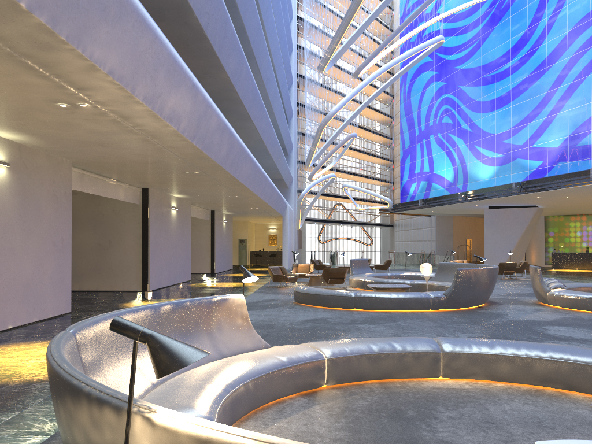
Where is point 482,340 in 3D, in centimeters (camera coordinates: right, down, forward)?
(215, 116, 590)

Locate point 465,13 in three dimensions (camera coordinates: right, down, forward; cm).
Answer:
(1101, -1469, 3324)

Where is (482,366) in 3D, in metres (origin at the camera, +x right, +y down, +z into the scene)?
(2.03, 1.38, 5.58)

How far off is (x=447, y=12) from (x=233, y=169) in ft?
54.8

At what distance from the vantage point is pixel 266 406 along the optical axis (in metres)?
4.82

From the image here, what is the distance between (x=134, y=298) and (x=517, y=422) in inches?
489

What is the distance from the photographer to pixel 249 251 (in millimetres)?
41164

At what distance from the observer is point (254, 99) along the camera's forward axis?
17268mm

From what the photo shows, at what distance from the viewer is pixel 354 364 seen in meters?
5.48

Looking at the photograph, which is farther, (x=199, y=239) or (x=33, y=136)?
(x=199, y=239)

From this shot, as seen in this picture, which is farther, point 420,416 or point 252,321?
point 252,321

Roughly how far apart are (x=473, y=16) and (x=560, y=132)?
11.5m

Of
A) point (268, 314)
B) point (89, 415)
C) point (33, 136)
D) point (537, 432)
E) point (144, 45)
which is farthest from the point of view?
point (268, 314)

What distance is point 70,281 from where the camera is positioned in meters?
11.6

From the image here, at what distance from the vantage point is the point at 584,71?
78.2 feet

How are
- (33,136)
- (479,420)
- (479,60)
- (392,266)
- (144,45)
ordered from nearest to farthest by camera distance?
(479,420), (144,45), (33,136), (479,60), (392,266)

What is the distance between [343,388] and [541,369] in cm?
207

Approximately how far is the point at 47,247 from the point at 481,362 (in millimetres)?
8817

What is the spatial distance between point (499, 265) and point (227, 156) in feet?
49.7

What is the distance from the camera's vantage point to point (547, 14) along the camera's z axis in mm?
26172

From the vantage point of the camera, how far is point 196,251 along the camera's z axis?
91.5 ft

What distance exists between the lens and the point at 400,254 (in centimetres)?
5775

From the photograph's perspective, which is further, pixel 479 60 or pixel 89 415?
pixel 479 60
